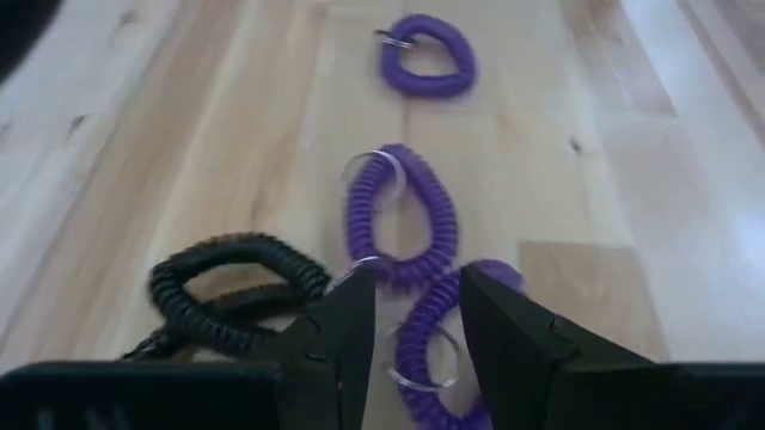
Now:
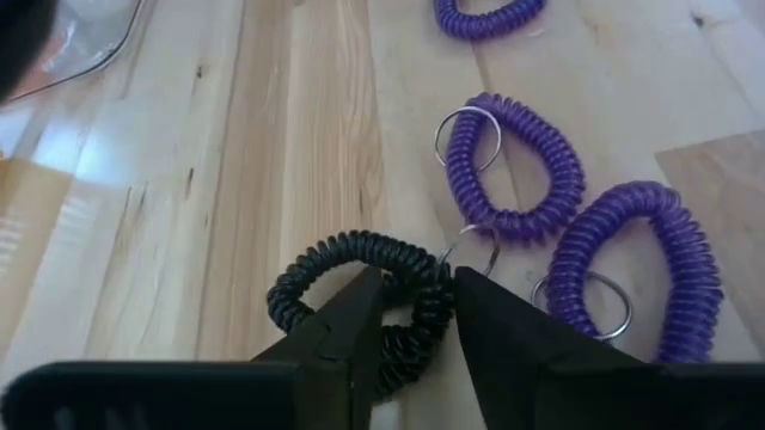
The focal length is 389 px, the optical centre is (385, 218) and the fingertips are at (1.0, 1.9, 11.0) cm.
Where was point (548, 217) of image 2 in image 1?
[419, 270]
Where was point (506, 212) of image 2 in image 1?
[386, 255]
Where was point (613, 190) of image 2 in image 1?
[478, 262]
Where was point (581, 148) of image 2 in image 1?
[463, 219]
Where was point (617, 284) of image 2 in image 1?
[457, 343]
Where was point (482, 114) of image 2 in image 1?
[390, 162]
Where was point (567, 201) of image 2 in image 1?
[438, 260]
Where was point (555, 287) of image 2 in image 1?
[406, 334]
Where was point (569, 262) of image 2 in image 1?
[425, 314]
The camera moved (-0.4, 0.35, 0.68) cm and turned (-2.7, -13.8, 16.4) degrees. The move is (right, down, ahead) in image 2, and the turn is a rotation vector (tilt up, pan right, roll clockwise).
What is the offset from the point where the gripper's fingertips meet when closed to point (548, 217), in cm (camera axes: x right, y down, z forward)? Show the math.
Same point in image 1: (419, 270)
Lens distortion: small
Without the rotation = (419, 270) rotated by (2.7, 13.8, -16.4) degrees = (527, 228)
Parallax in x = 527 - 548 = -21 px
Pixels from centre = 527 - 385 = 142 px
Depth = (focal length × move right - pixels from centre × move ahead) / parallax = (389 × (-0.4) - 142 × 0.68) / (-21) = (-155.6 - 96.56) / (-21) = -252.16 / (-21) = 12.0 cm
Right of the camera = (x - centre x) × depth / focal length = (548 - 385) × 12.0 / 389 = 5.0 cm
Down from the camera = (y - centre y) × depth / focal length = (217 - 218) × 12.0 / 389 = 0.0 cm
Offset = (right, down, depth) - fingertips = (5.0, 0.0, 12.0) - (1.0, 1.9, 11.0) = (4.0, -1.9, 1.0) cm
Between the fingers? no
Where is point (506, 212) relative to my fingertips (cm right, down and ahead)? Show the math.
Same point in image 1: (386, 255)
Lens distortion: small
Without the rotation = (386, 255) rotated by (2.7, 13.8, -16.4) degrees = (488, 222)
Parallax in x = 488 - 506 = -18 px
Pixels from centre = 488 - 385 = 103 px
Depth = (focal length × move right - pixels from centre × move ahead) / parallax = (389 × (-0.4) - 103 × 0.68) / (-18) = (-155.6 - 70.04) / (-18) = -225.64 / (-18) = 12.5 cm
Right of the camera = (x - centre x) × depth / focal length = (506 - 385) × 12.5 / 389 = 3.9 cm
Down from the camera = (y - centre y) × depth / focal length = (212 - 218) × 12.5 / 389 = -0.2 cm
Offset = (right, down, depth) - fingertips = (3.9, -0.2, 12.5) - (1.0, 1.9, 11.0) = (2.9, -2.1, 1.5) cm
Between the fingers? no
